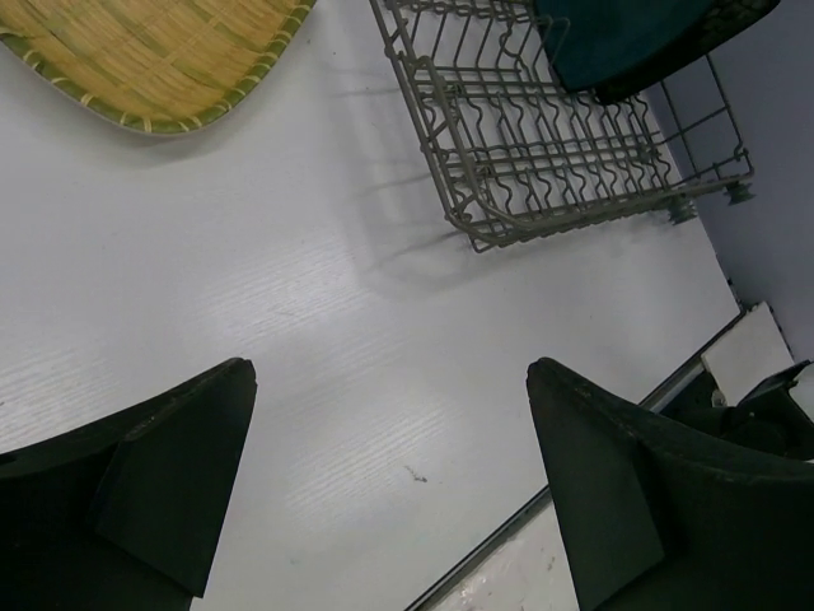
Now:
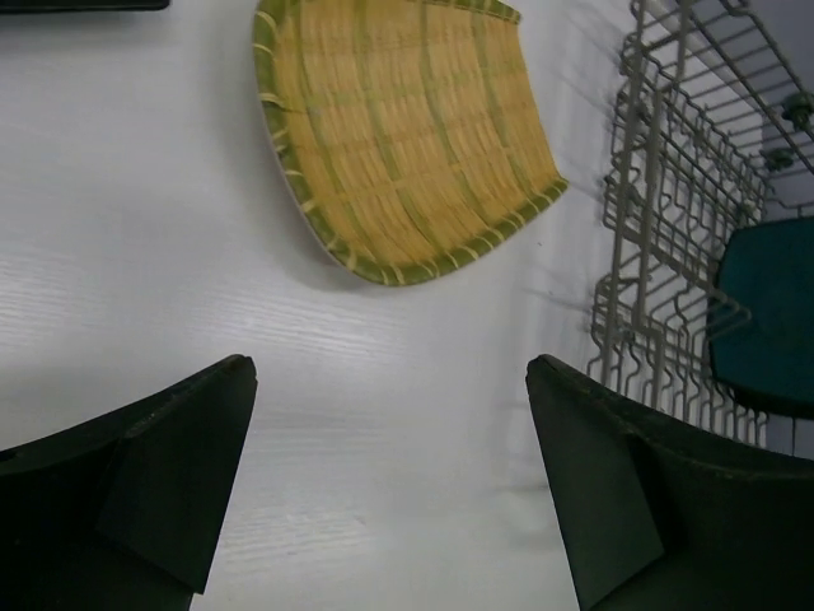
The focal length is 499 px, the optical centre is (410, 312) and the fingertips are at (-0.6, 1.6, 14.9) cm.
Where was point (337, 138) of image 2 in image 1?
[93, 44]
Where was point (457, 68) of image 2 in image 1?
out of view
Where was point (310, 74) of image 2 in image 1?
[36, 3]
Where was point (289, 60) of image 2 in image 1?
out of view
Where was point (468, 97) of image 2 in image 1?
out of view
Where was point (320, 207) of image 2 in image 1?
[101, 98]
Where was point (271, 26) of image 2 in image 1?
out of view
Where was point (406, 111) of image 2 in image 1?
out of view
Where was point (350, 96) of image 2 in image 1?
[84, 6]
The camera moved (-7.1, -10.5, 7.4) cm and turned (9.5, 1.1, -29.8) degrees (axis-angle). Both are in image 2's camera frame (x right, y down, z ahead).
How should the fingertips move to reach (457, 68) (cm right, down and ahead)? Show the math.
Match in image 1: out of view, so can't triangulate
Depth ≈ 31.5 cm
Right of the camera ≈ 3.0 cm
Down from the camera ≈ -15.6 cm
From the fingertips = (right, down, depth) − fingertips = (3.0, -15.6, 31.5) − (-0.6, 1.6, 14.9) = (3.6, -17.2, 16.6) cm
Between the fingers? no
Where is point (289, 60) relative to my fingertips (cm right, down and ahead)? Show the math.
Match in image 1: out of view, so can't triangulate
Depth ≈ 24.2 cm
Right of the camera = (x − centre x) × depth / focal length = (289 − 410) × 24.2 / 499 = -5.9 cm
Down from the camera = (y − centre y) × depth / focal length = (60 − 312) × 24.2 / 499 = -12.2 cm
From the fingertips = (right, down, depth) − fingertips = (-5.9, -12.2, 24.2) − (-0.6, 1.6, 14.9) = (-5.3, -13.8, 9.3) cm
Between the fingers? no
